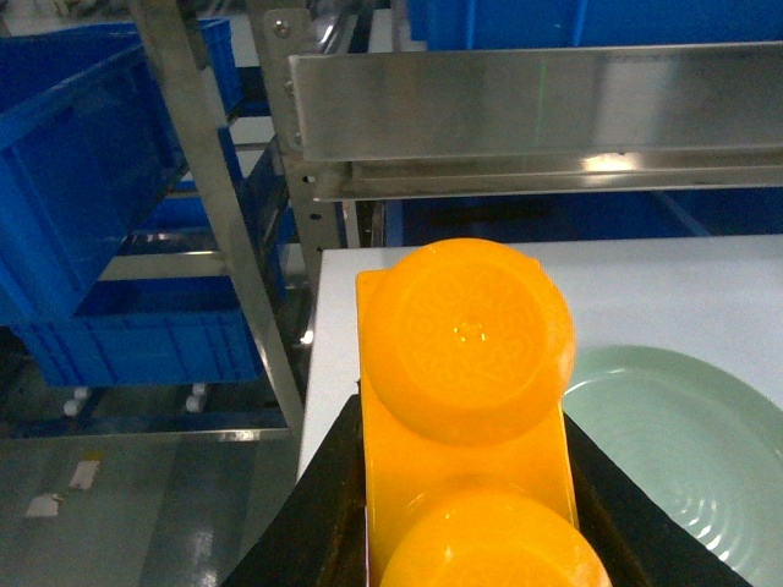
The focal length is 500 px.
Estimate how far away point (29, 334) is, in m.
0.837
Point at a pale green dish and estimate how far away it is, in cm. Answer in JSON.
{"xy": [691, 433], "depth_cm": 30.9}
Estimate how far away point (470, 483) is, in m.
0.070
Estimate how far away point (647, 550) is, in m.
0.063
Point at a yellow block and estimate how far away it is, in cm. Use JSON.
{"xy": [466, 329], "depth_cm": 6.5}
